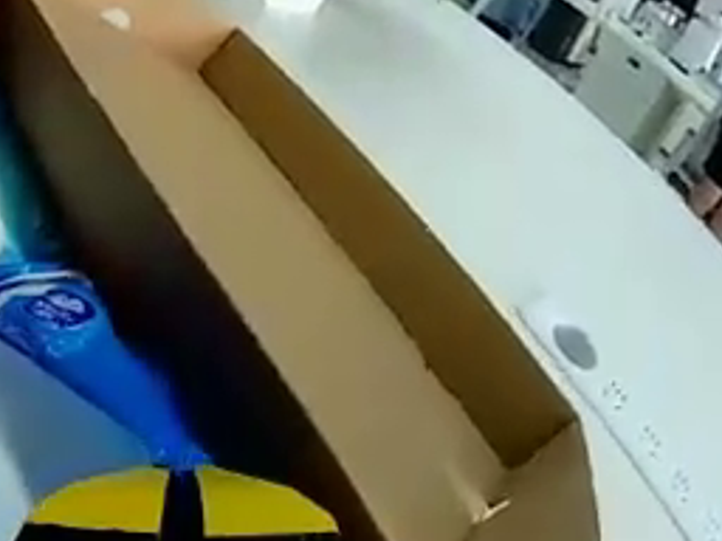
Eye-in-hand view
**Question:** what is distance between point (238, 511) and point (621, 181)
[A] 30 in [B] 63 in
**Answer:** A

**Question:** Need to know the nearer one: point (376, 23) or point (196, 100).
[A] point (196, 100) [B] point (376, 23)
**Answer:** A

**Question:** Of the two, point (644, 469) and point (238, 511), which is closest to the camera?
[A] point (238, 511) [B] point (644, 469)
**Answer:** A

